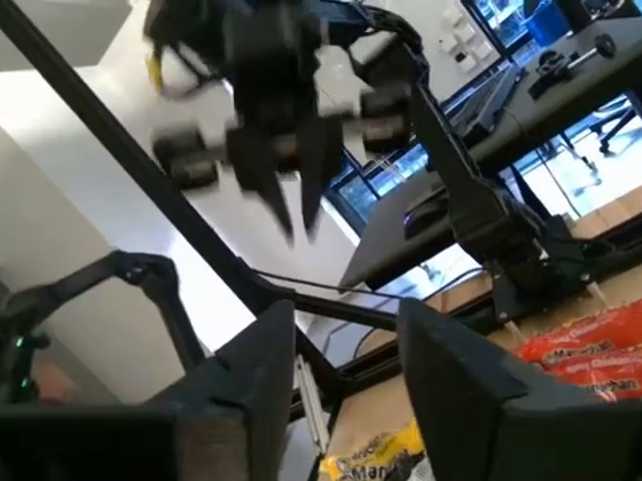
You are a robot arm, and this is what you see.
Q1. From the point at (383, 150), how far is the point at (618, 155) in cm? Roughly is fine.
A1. 309

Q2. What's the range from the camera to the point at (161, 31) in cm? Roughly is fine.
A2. 31

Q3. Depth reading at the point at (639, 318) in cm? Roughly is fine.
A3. 30

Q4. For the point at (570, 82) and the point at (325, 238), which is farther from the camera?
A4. point at (325, 238)

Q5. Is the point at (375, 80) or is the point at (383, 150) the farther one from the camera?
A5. point at (375, 80)

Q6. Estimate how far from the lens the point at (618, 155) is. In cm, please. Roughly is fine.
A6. 278

